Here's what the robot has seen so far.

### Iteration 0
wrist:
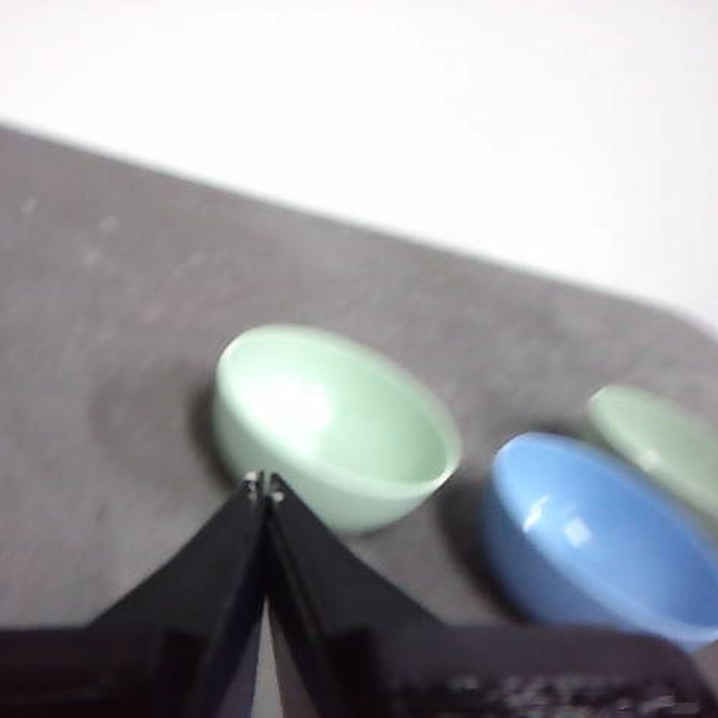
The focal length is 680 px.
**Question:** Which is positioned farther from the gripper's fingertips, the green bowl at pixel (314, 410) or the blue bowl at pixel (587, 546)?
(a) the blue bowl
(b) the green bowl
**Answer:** a


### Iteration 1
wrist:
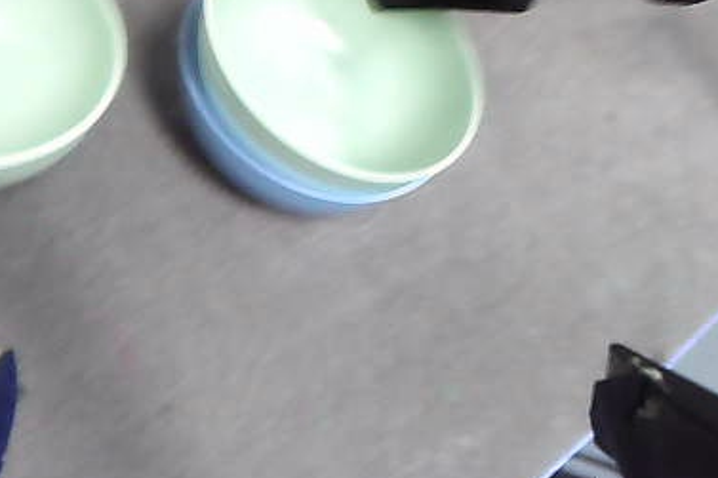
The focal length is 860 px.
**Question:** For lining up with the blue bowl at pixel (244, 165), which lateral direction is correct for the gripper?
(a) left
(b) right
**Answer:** a

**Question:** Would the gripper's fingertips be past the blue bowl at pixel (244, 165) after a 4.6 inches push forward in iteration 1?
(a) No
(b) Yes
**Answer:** a

